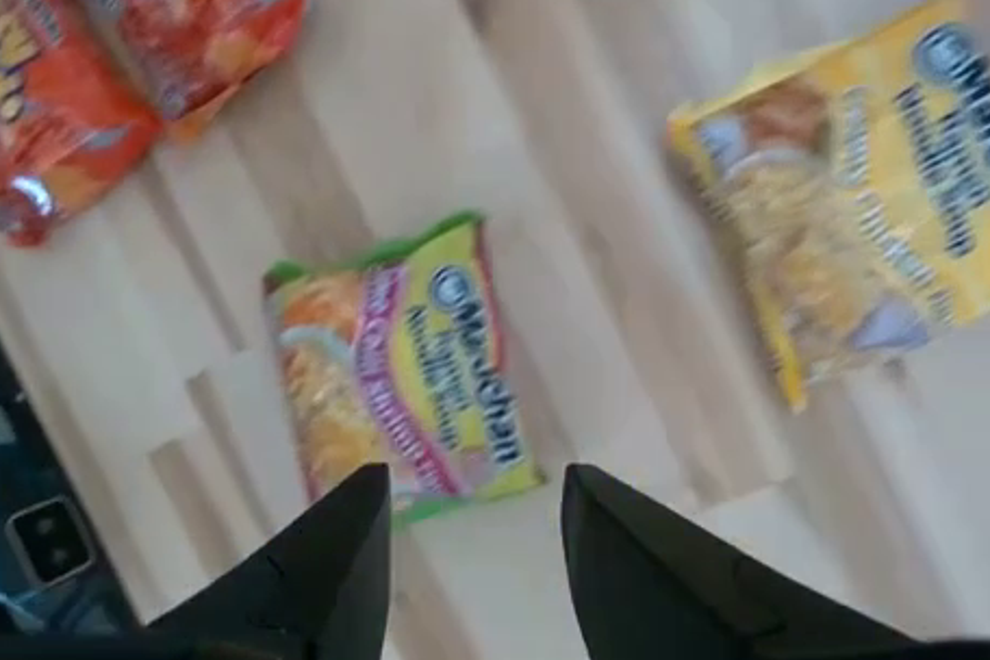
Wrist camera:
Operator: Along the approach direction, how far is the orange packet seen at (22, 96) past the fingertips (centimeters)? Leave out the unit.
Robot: 27.2
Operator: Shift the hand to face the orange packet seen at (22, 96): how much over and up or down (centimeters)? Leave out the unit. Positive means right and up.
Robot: (-20.6, +6.4)
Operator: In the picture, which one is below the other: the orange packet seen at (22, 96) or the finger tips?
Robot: the finger tips
